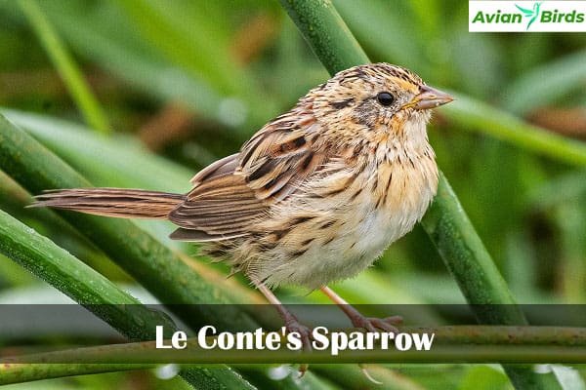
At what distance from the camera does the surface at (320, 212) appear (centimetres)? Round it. It's about 37 centimetres away.
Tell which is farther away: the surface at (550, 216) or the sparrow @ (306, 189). That's the surface at (550, 216).
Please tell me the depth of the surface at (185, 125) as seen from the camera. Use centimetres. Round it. Roughly 49 centimetres from the viewpoint.
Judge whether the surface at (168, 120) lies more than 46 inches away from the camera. Nope.
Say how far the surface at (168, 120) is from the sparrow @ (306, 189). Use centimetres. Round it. 12 centimetres or so.
